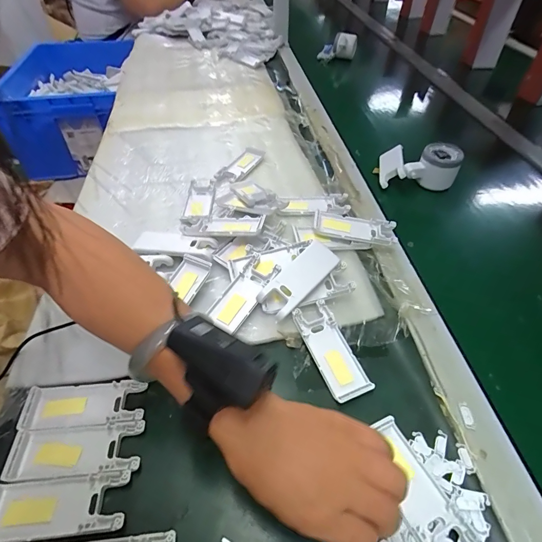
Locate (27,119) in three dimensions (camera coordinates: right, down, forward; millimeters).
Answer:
(-417, -259, 610)

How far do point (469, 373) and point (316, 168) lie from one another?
382mm

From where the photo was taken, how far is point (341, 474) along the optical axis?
23.2 cm

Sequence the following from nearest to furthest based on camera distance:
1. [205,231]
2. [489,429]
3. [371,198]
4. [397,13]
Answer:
[489,429] < [205,231] < [371,198] < [397,13]

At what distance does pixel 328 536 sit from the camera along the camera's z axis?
218 millimetres

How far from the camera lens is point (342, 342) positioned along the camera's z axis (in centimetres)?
37.0

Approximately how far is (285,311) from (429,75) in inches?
33.93

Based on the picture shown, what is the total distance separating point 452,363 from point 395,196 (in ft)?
0.97

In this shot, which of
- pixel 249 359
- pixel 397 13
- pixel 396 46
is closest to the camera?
pixel 249 359

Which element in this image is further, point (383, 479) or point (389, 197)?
point (389, 197)

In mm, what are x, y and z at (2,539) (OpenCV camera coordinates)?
(-194, 194, 258)

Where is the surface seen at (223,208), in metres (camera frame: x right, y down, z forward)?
(-0.067, -0.087, 0.499)

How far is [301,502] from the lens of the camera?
22.1cm

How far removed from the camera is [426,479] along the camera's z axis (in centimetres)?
28.8

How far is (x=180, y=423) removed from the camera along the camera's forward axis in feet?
1.07

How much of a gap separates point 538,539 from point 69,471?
36.4 cm

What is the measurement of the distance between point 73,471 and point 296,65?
998 mm

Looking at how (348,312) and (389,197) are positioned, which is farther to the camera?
(389,197)

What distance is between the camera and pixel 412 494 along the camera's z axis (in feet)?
0.92

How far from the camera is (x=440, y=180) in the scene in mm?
556

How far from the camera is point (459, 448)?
0.30 m

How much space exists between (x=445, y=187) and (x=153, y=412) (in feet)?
1.72

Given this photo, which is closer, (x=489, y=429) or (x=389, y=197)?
(x=489, y=429)
